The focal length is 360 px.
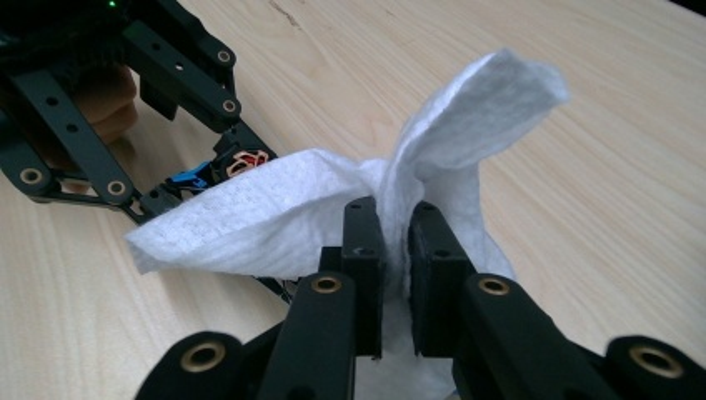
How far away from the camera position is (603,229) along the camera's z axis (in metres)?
0.20

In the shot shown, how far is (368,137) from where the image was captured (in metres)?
0.23

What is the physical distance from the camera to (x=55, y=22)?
122 millimetres

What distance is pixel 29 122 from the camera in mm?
123

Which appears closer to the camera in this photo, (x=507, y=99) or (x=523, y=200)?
(x=507, y=99)

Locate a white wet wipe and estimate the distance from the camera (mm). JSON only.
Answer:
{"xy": [333, 207], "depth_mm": 96}

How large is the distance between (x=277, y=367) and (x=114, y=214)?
0.19 meters

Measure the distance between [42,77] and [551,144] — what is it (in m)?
0.26

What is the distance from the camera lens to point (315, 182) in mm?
95

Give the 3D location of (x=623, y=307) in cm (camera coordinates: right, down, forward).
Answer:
(13.2, 5.3, 17.5)

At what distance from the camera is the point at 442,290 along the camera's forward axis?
72 mm

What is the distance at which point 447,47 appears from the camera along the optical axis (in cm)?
29.6

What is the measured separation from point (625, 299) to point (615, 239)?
35mm

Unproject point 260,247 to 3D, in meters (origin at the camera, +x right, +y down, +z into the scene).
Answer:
(-0.023, 0.012, 0.090)

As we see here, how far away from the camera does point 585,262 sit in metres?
0.19

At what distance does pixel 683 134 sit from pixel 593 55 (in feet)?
0.31

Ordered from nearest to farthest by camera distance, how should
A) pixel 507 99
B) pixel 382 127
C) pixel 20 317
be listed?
pixel 507 99 → pixel 20 317 → pixel 382 127

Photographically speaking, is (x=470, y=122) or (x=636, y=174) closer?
(x=470, y=122)
